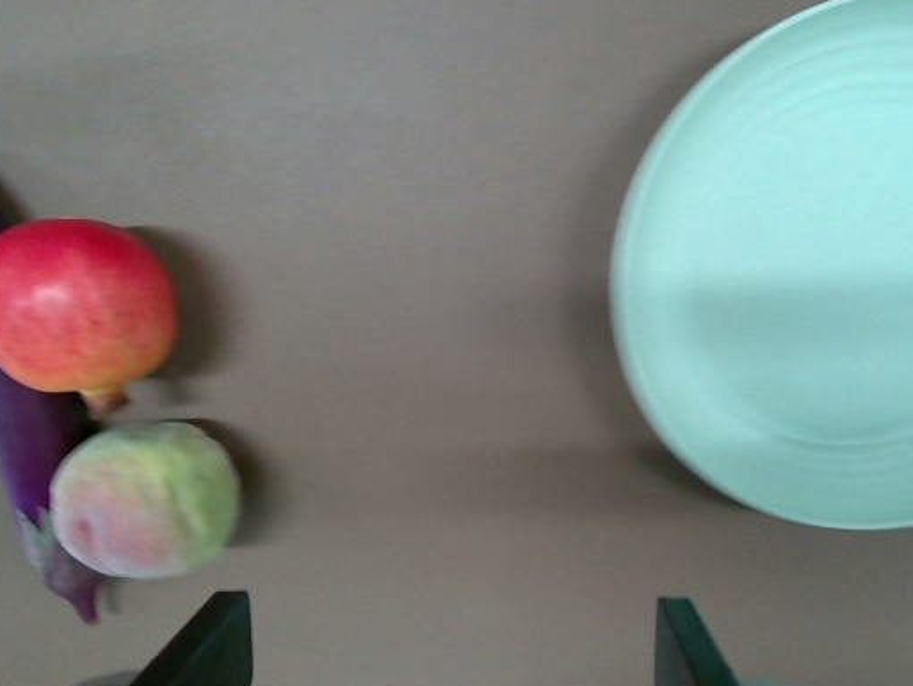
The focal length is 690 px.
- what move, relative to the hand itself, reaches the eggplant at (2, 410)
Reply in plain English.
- 8.8 inches left, 0.7 inches up and 6.4 inches forward in the hand's frame.
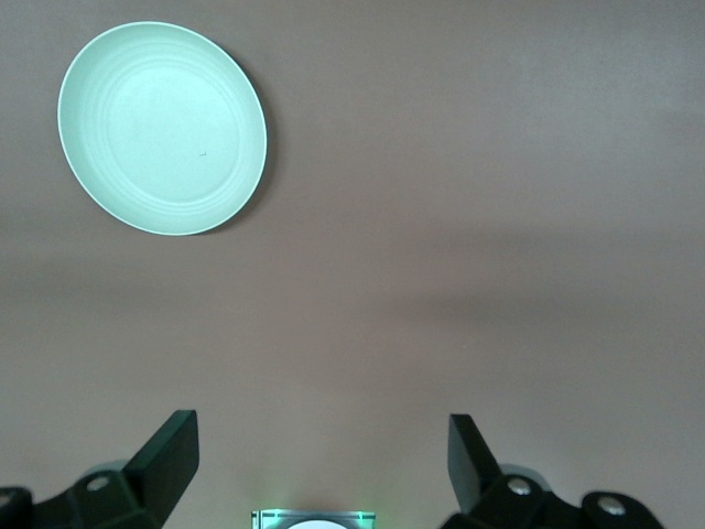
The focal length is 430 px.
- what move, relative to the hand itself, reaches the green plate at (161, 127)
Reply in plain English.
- 8.2 inches left, 7.1 inches up and 13.7 inches forward in the hand's frame.
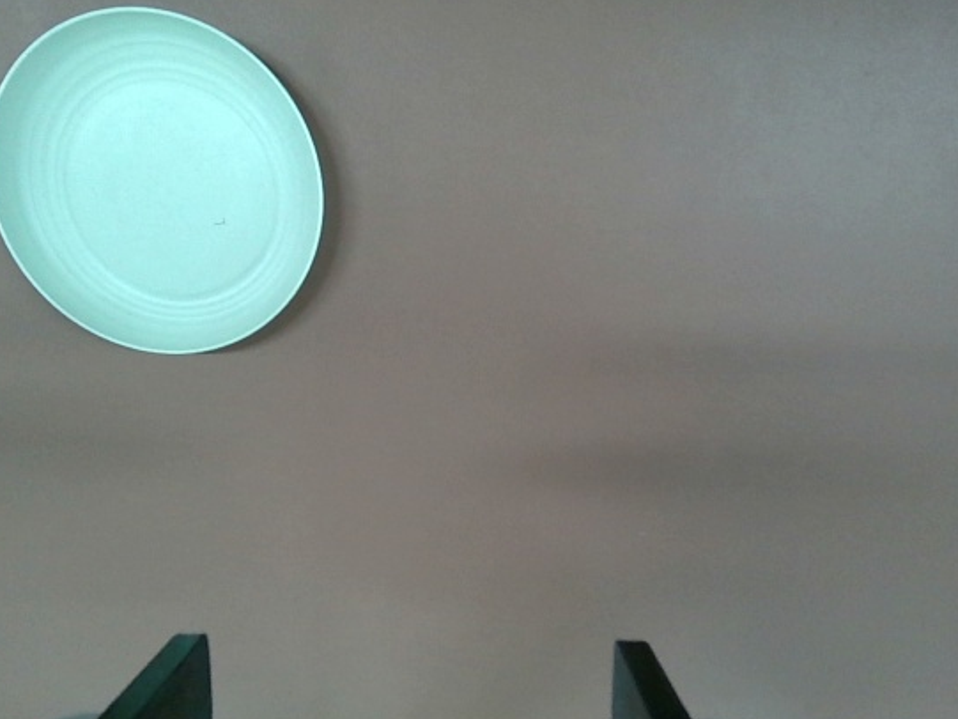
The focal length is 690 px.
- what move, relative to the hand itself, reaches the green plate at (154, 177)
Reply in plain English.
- 8.0 inches left, 7.1 inches up and 13.5 inches forward in the hand's frame.
